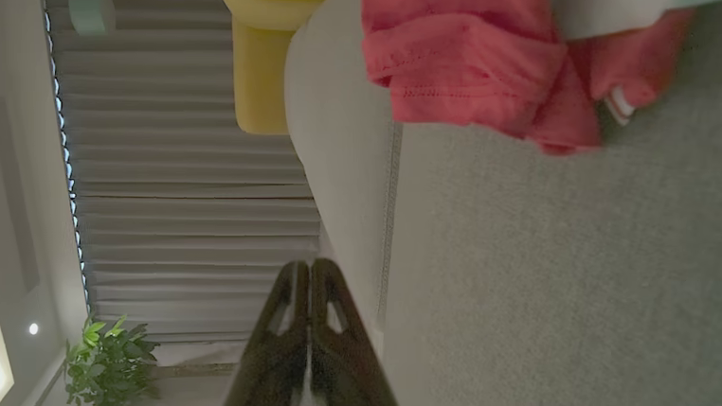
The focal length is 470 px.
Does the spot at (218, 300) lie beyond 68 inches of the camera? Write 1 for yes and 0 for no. 1
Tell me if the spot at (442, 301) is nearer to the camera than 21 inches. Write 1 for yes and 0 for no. 1
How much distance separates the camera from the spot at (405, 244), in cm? Approx. 36.9 centimetres
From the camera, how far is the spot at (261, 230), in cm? Approx. 383.2 centimetres
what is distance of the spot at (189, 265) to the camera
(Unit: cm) Approx. 380.5 centimetres
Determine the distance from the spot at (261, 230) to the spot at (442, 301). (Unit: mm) Approx. 3662 millimetres
